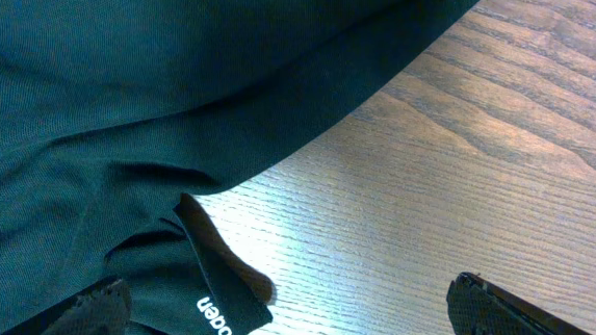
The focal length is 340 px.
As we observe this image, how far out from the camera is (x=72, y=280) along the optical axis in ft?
0.520

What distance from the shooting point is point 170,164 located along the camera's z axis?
0.170 metres

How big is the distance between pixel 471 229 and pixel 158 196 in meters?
0.176

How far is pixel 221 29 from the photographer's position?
16.3cm

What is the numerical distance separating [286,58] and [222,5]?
0.039 metres

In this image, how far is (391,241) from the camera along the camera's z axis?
0.196m

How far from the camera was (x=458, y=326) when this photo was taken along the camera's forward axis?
92 millimetres

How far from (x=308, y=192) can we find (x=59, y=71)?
13.5 centimetres

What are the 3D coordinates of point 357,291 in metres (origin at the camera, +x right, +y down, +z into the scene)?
(0.035, 0.074, 0.199)

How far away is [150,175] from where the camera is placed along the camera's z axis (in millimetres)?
169

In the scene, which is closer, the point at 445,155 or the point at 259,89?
the point at 259,89

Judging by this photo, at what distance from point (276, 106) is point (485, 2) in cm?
12.4

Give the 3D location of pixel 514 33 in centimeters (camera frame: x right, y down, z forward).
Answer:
(11.7, -7.2, 18.4)

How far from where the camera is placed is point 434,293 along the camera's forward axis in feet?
0.665

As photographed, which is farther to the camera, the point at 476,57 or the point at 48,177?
the point at 476,57

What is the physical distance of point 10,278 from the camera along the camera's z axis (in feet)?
0.521

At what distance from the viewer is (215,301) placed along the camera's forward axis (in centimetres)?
17.0

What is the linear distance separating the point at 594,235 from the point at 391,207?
0.417 ft

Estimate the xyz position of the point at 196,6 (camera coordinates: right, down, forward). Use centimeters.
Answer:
(-4.9, -7.6, 16.0)

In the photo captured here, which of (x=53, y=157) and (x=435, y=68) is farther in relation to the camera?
(x=435, y=68)

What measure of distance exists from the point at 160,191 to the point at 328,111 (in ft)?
0.310
